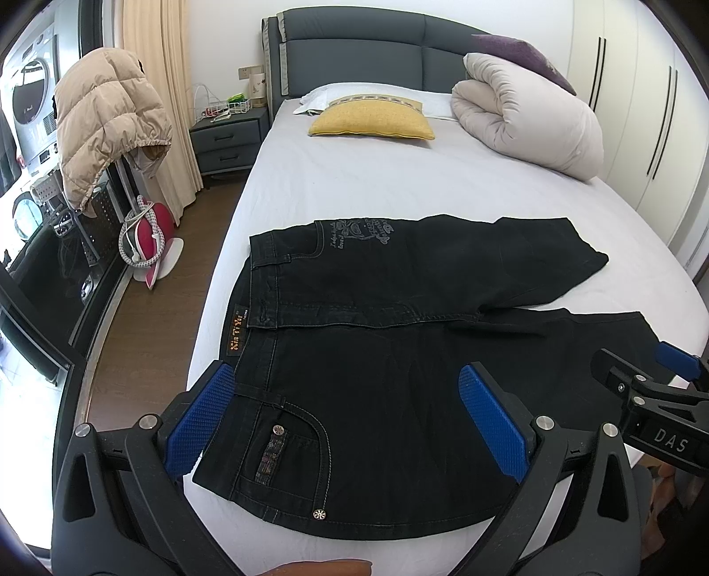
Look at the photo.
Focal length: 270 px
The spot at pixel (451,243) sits 18.6 inches from the camera.
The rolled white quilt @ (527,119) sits 28.8 inches from the camera.
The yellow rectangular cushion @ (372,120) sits 33.9 inches from the camera.
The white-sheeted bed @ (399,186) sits 25.8 inches from the camera.
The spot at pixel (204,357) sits 13.1 inches from the camera.
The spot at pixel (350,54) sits 55.9 inches from the camera.
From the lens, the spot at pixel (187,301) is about 47.1 inches away.
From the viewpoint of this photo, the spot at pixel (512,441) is 2.5 inches away.
